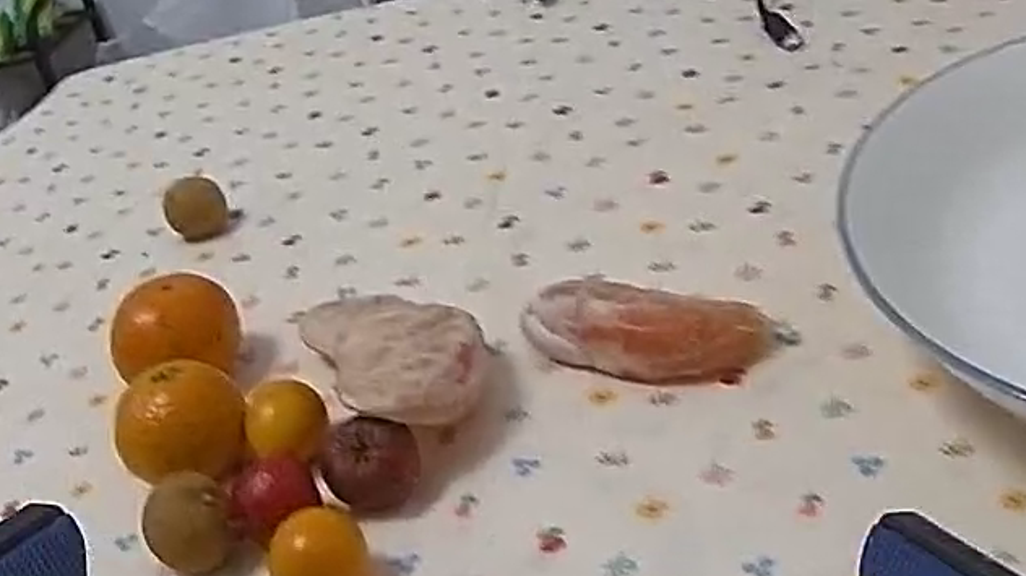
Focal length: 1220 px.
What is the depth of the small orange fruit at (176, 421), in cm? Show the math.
Actual span ≈ 3.8 cm
Endpoints: (114, 421), (242, 421)
Span in pixels = 242 - 114 = 128 px
Depth = focal length * actual span / span in pixels = 1220 * 3.8 / 128 = 36.2 cm
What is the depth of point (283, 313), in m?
0.422
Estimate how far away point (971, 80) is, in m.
0.361
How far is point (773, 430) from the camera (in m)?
0.306
